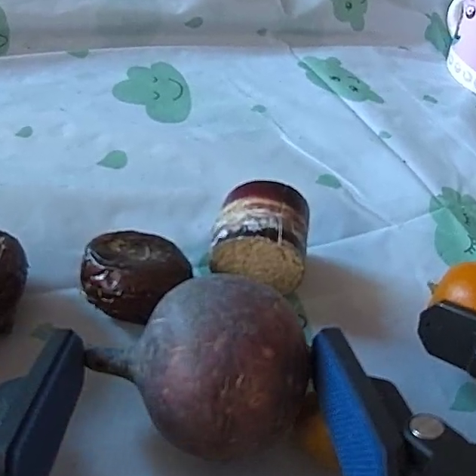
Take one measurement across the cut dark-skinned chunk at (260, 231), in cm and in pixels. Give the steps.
Actual size ≈ 3.2 cm
Opposite edges: (217, 217), (306, 247)
Size in the image = √((306 - 217)² + (247 - 217)²) = 94 px
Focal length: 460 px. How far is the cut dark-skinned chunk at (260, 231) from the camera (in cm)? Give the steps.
Depth = focal length · actual size / size in the image = 460 · 3.2 / 94 = 15.7 cm
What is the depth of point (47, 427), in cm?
8.4
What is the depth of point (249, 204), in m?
0.157
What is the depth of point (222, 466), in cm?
12.0
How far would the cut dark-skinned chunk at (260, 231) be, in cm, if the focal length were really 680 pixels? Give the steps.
Depth = focal length · actual size / size in the image = 680 · 3.2 / 94 = 23.1 cm
